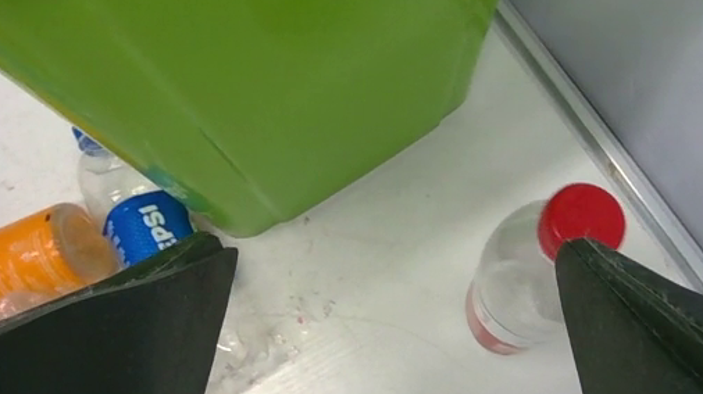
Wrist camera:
Q: Which side of the red cap at (581, 212) is the inner side, facing the blue-labelled bottle at (143, 215), in the image, left or right?
A: left
Q: Suppose the photo fades out column by column, beginning on the left. Is the blue-labelled bottle at (143, 215) gone before the middle of the picture?
A: yes
Q: If the red cap at (581, 212) and the blue-labelled bottle at (143, 215) swapped places, would the red cap at (581, 212) look bigger to the camera afterward?
A: no
